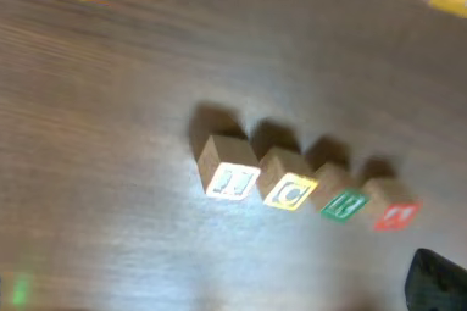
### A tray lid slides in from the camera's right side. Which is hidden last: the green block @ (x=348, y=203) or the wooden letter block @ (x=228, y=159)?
the wooden letter block

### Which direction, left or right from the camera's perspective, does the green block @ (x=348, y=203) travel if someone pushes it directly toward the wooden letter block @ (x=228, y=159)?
left

